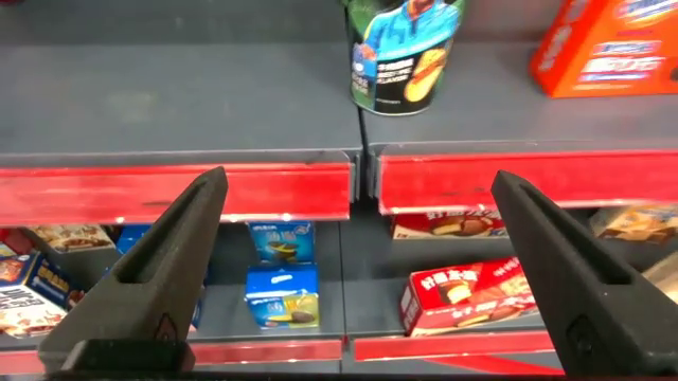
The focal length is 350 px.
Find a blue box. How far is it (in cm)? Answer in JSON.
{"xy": [281, 287], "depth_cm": 44.6}
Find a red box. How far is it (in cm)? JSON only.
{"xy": [460, 296], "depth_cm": 46.0}
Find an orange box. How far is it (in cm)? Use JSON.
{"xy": [606, 56], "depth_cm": 22.9}
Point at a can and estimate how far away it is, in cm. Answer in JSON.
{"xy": [404, 30], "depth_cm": 19.7}
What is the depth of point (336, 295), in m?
0.564
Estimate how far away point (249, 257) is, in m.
0.605
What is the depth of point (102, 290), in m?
0.072
